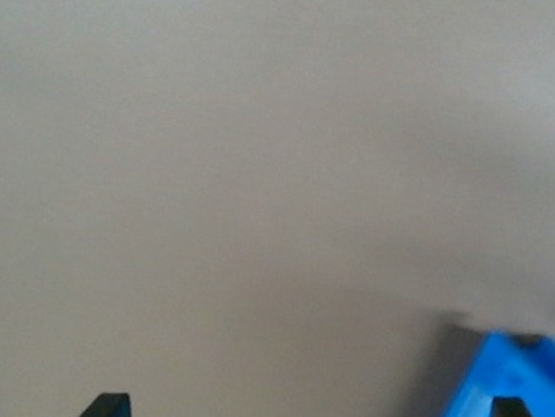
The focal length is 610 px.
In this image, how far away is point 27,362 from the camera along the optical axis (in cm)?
59.3

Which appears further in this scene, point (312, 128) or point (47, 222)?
point (47, 222)

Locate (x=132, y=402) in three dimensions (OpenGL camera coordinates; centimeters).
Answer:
(-13.6, -18.4, -60.0)

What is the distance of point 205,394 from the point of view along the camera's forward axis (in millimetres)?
594

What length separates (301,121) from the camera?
1.692 feet

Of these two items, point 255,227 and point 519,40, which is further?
point 255,227

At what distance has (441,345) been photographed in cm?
56.5

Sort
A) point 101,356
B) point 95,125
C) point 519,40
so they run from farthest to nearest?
point 101,356 → point 95,125 → point 519,40

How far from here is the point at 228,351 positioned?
1.902ft

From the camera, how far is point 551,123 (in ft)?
1.640

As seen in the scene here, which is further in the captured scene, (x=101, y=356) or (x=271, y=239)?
(x=101, y=356)

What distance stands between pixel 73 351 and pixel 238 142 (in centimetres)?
25.2

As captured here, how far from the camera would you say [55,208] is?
21.64 inches

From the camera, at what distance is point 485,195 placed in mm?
522

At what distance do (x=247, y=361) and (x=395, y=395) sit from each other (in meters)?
0.147

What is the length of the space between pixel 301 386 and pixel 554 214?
0.937 ft

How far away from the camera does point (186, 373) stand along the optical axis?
58.8 cm

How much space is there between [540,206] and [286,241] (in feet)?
0.749

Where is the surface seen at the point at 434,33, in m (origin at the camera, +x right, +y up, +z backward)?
(0.129, 0.143, -0.487)

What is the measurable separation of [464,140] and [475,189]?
1.78 inches

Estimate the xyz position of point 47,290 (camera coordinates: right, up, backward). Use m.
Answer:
(-0.203, -0.073, -0.572)

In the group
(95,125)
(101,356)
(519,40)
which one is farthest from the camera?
(101,356)

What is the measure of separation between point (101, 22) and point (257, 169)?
0.170 m
